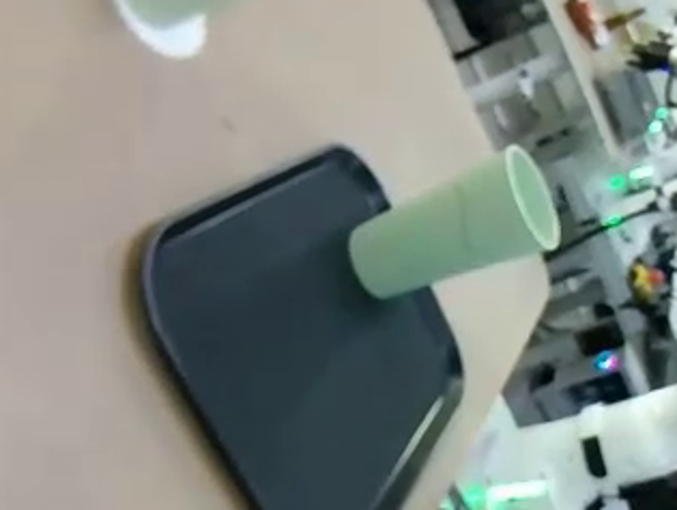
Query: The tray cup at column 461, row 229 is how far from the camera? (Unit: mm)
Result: Approx. 598mm.
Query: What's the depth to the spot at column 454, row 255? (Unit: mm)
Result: Approx. 612mm.
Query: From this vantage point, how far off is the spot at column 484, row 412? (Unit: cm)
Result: Approx. 76.3cm.
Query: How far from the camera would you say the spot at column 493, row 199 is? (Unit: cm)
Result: Approx. 57.9cm.
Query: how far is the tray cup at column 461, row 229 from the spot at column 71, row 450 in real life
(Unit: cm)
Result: Approx. 34.3cm.
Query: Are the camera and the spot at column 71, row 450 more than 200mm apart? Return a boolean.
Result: True
